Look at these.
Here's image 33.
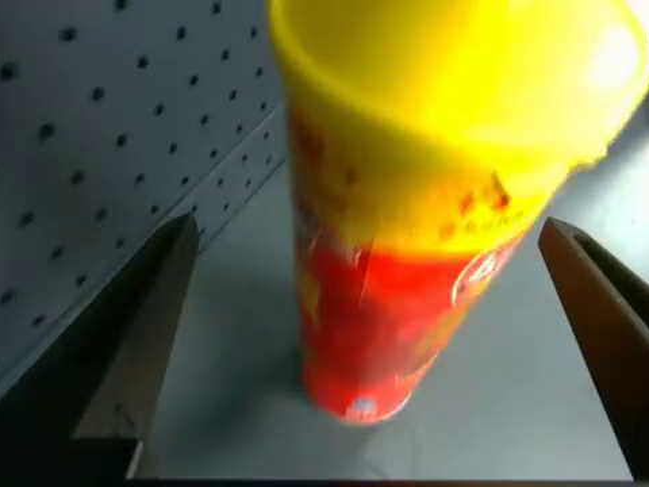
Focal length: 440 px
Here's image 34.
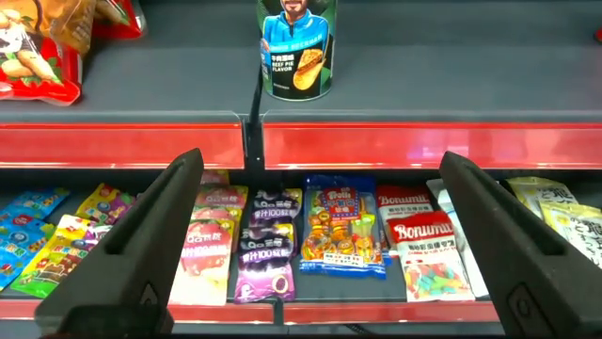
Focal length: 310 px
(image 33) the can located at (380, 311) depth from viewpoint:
13.4cm
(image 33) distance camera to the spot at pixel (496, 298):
28.3cm
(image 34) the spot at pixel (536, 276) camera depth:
7.6cm
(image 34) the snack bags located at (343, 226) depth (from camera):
63.6cm
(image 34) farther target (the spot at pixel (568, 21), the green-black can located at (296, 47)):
The spot at pixel (568, 21)
